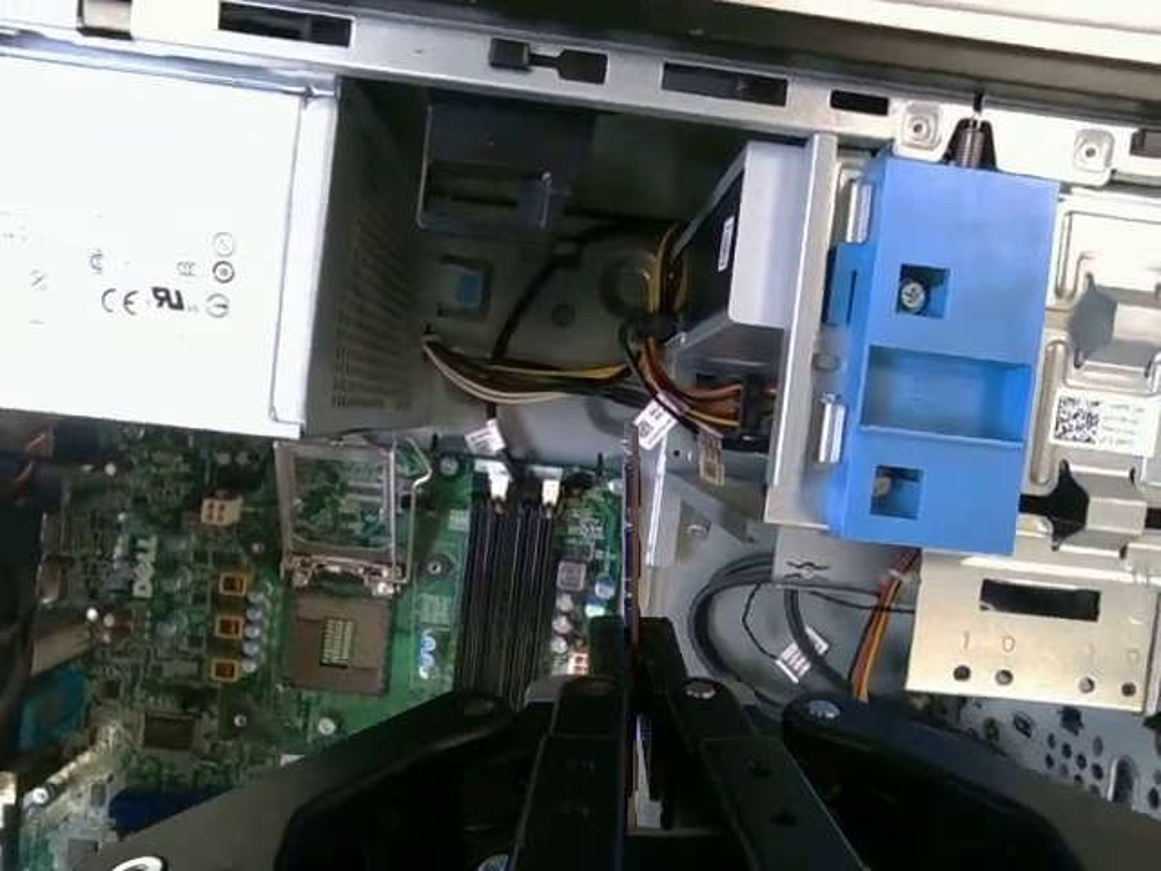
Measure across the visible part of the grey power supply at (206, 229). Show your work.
Physical span ≈ 7.6 cm
Edges: (188, 427), (220, 81)
Span in the image = √((220 − 188)² + (427 − 81)²) = 347 px
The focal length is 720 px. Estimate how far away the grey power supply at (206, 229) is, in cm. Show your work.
Distance = focal length × physical span / span in the image = 720 × 7.6 / 347 = 15.8 cm
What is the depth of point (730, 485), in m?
0.264
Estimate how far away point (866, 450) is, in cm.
15.3
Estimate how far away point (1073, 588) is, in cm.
16.6
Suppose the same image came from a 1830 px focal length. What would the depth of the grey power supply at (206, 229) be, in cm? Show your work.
Distance = focal length × physical span / span in the image = 1830 × 7.6 / 347 = 40.1 cm
